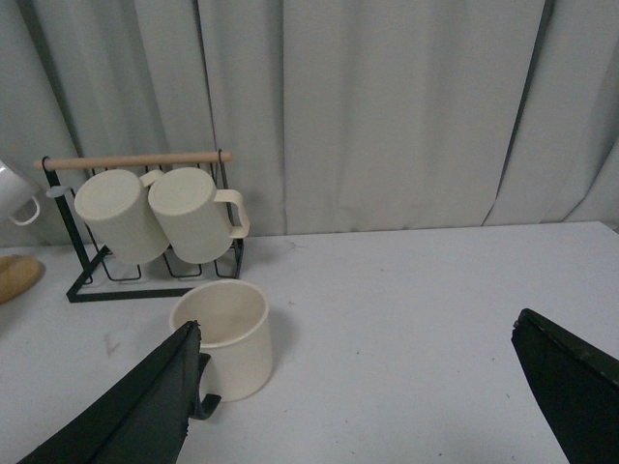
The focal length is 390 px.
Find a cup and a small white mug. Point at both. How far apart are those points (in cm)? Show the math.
Cup: pixel (228, 308), depth ≈ 42.8 cm
Small white mug: pixel (186, 200), depth ≈ 42.7 cm
Gap across the image ≈ 12.9 cm
Depth gap = 42.8 − 42.7 = 0.1 cm
Distance = √(gap across the image² + depth gap²) = √(12.9² + 0.1²) = 12.9 cm
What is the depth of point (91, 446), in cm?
6.1
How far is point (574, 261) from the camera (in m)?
0.581
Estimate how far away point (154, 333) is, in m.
0.465
